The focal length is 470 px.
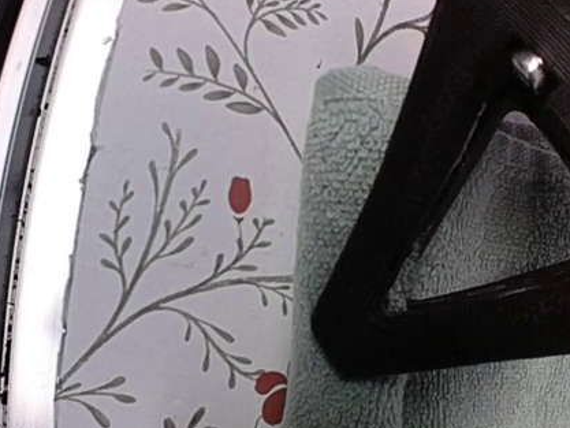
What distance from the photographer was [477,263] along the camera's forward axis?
4.54 inches

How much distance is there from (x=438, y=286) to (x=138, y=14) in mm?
102

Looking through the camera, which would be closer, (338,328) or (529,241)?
(338,328)

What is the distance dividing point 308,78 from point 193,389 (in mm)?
81

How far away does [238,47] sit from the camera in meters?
0.112

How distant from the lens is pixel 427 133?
0.221ft

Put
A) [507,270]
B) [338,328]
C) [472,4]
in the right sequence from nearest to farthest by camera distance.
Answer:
[472,4] → [338,328] → [507,270]

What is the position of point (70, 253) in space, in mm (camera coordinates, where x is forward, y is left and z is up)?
(100, 49, -9)

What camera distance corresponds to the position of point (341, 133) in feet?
0.342

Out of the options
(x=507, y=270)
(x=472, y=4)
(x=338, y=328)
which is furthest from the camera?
(x=507, y=270)

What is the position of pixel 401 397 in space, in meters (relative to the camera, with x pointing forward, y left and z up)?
(0.101, -0.028, -0.042)

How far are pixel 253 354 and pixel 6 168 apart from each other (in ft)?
0.257

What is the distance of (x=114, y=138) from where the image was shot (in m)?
0.104

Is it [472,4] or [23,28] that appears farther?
[23,28]

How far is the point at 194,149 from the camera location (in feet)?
0.353

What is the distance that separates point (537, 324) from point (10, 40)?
13.8 cm

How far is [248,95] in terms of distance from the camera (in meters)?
0.112

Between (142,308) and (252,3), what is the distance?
0.082 metres

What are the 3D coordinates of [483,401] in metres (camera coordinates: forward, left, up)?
(0.110, -0.054, -0.048)

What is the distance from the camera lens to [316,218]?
10.4 centimetres

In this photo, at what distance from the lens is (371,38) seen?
0.120 meters

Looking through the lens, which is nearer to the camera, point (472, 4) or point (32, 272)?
point (472, 4)

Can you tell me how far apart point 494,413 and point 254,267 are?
77mm
